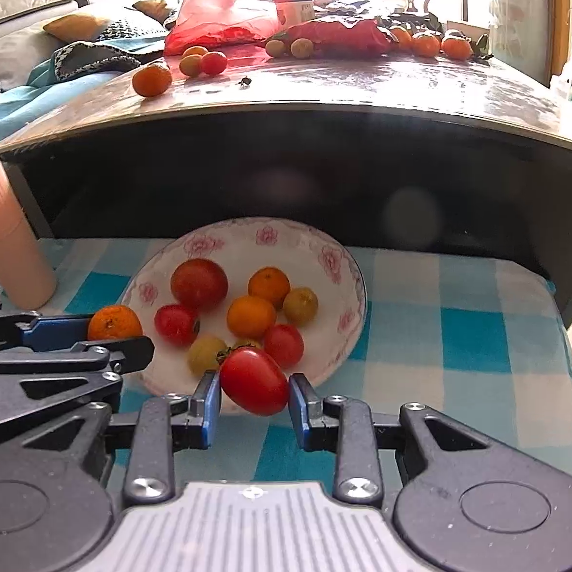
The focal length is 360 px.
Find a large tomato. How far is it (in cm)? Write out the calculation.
Location: (197, 283)
Opposite edges: (174, 271), (225, 296)
Size in the image = √((225 − 174)² + (296 − 271)²) = 57 px
Real size ≈ 4.3 cm
Depth = focal length × real size / size in the image = 360 × 4.3 / 57 = 27.2 cm
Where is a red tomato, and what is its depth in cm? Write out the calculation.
Location: (254, 381)
Opposite edges: (228, 355), (282, 409)
Size in the image = √((282 − 228)² + (409 − 355)²) = 76 px
Real size ≈ 3.1 cm
Depth = focal length × real size / size in the image = 360 × 3.1 / 76 = 14.7 cm
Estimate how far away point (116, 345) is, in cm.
16.5
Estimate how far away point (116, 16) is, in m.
0.942
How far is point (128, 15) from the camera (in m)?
0.983
